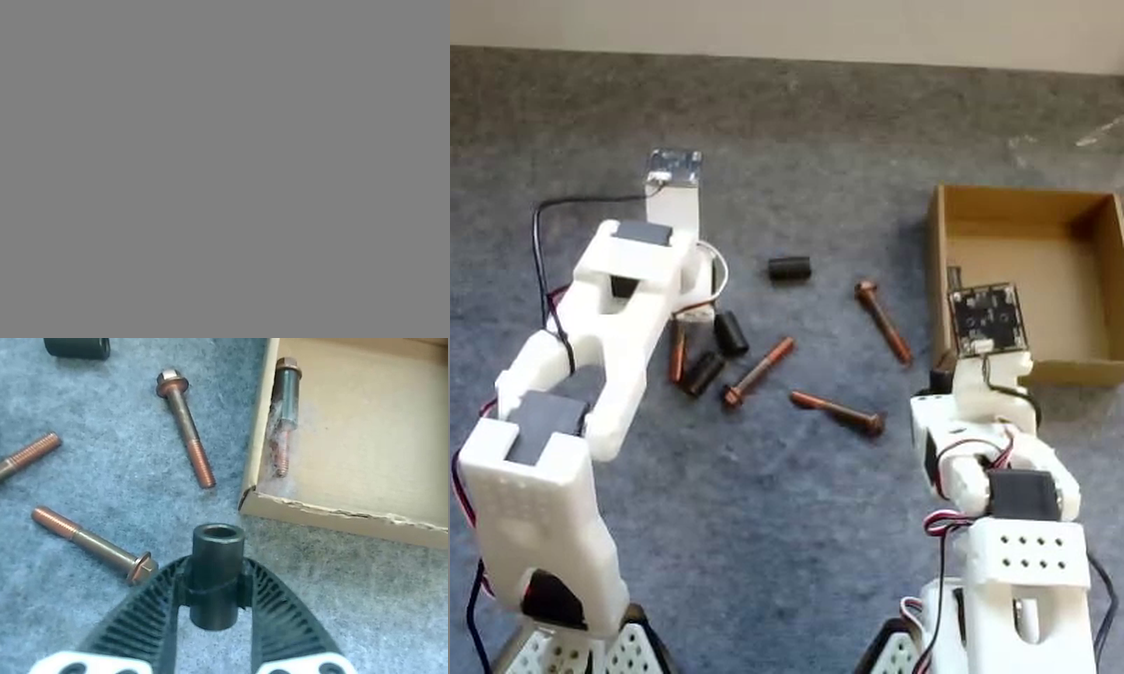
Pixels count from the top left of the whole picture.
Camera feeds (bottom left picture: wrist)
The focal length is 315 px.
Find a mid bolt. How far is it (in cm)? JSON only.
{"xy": [185, 425], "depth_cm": 19.0}
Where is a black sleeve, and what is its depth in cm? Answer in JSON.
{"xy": [218, 544], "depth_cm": 10.9}
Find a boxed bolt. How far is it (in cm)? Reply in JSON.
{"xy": [285, 401], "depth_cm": 18.8}
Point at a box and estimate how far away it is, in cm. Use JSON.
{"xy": [336, 517], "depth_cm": 14.8}
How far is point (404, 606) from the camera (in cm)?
18.6
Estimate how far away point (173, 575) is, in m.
0.114
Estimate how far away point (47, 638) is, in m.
0.164
